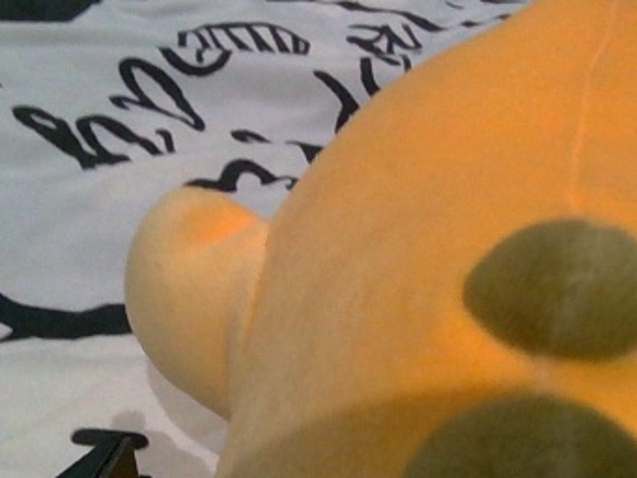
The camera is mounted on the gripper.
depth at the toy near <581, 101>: 12.1 cm
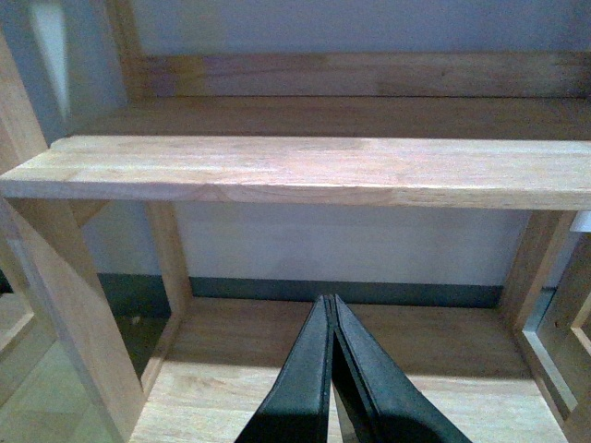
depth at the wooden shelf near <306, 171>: 29.6 cm
